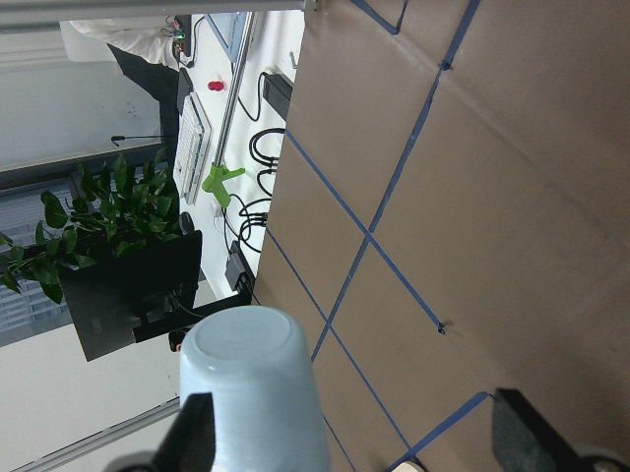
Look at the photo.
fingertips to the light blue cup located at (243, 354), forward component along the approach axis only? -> 35 millimeters
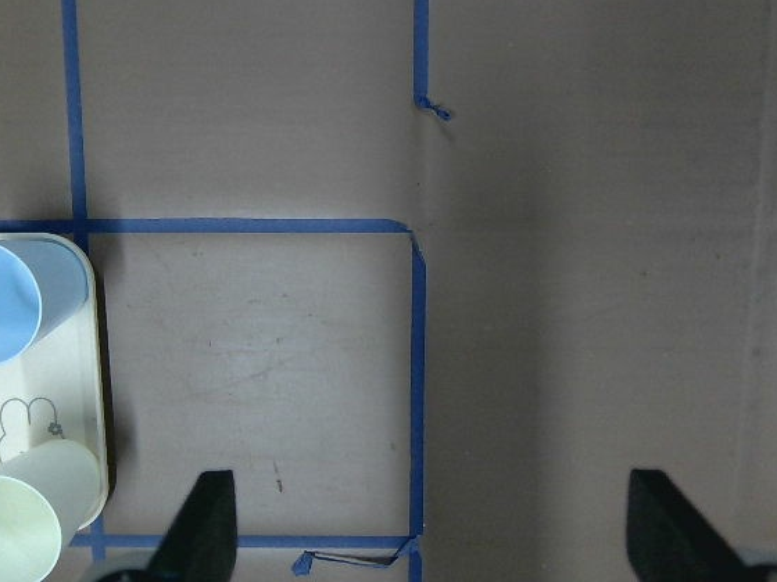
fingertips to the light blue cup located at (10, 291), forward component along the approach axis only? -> 294 millimeters
